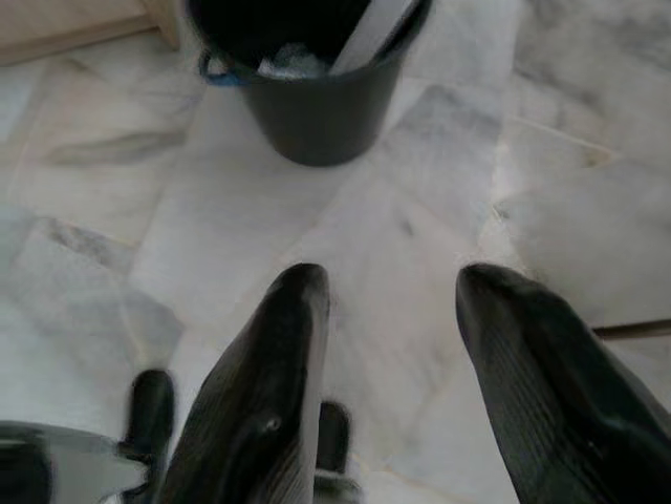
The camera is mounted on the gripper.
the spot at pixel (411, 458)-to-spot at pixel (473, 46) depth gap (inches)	5.8
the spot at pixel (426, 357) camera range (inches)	25.4
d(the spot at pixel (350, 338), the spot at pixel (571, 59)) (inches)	25.4
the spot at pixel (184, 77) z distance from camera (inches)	31.8
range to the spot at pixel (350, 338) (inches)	25.8
